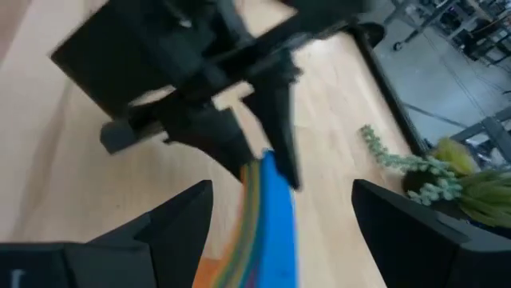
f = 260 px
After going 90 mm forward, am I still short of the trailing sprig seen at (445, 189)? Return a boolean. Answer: True
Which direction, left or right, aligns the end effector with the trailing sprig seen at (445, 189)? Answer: Right.
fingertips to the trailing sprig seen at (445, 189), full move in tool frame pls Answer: 211 mm right, 98 mm down, 167 mm forward.
